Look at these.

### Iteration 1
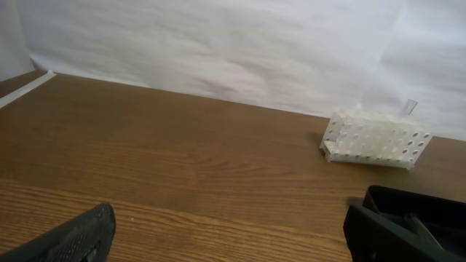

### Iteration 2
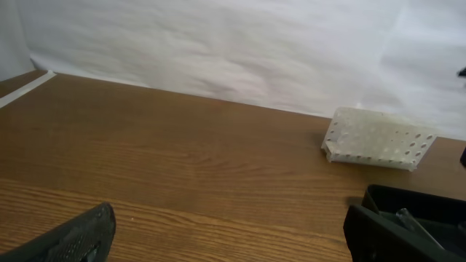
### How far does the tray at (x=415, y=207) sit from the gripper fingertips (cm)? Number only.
36.9


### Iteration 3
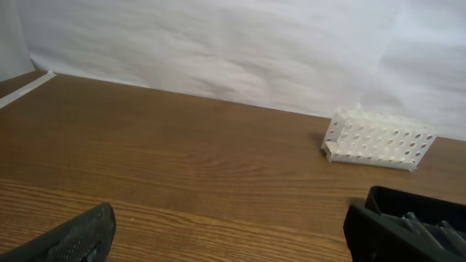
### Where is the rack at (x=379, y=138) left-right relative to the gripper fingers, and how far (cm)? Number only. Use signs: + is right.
+26.3

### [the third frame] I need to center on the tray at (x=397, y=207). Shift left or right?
right

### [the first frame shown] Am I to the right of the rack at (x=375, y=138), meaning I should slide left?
no

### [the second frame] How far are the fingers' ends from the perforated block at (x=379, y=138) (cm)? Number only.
44.8

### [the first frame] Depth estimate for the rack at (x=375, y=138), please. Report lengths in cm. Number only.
44.2

